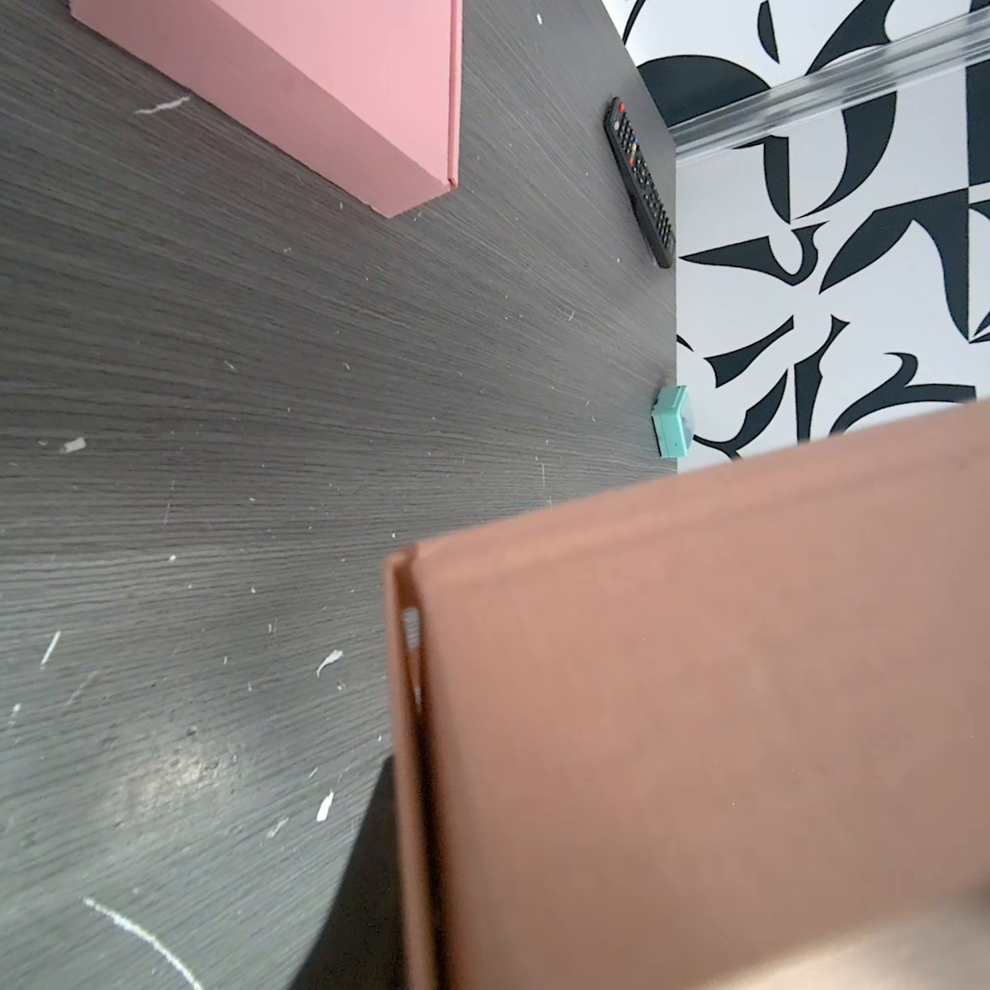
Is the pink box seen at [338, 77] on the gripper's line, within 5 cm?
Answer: No.
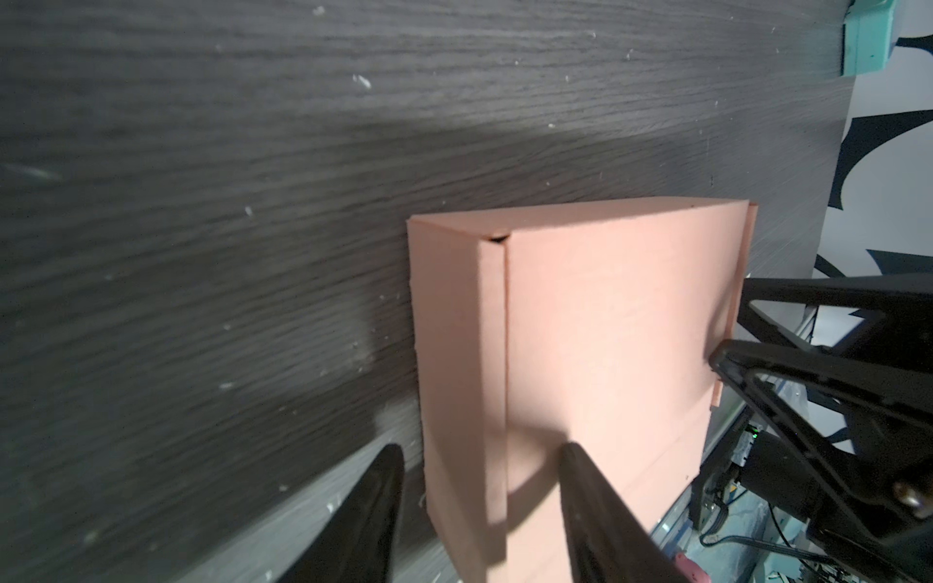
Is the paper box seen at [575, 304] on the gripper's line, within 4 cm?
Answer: No.
